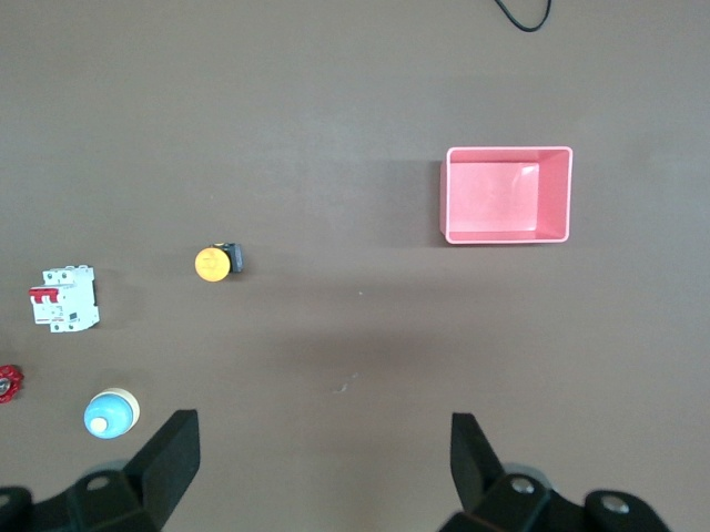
Q1. Looking at this photo, what's the depth of the pink-red box in centimetres? A rough figure will do.
A1. 56 centimeters

Q2. Locate the yellow button with one point.
A2. (215,263)

